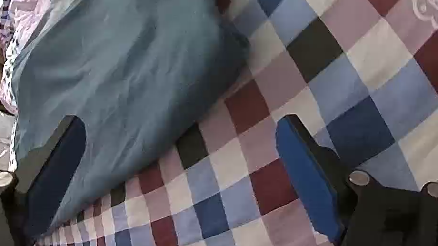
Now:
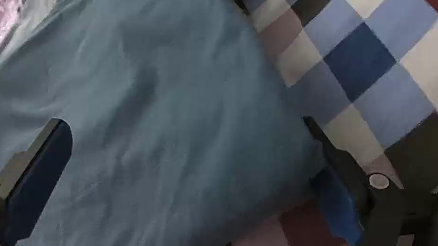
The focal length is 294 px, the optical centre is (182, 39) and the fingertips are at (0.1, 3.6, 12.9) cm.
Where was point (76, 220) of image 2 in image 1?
[102, 139]
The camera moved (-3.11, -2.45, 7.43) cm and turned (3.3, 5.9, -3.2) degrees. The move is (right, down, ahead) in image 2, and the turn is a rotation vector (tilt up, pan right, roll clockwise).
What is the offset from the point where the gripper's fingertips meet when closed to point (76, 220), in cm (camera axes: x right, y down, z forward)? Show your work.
Same point in image 1: (102, 139)
Lens distortion: too large to triangulate
Depth ≈ 17.0 cm
Right of the camera ≈ -7.6 cm
Down from the camera ≈ 12.9 cm
From the fingertips = (right, down, depth) − fingertips = (-7.6, 12.9, 17.0) − (0.1, 3.6, 12.9) = (-7.7, 9.3, 4.1) cm
Between the fingers? no
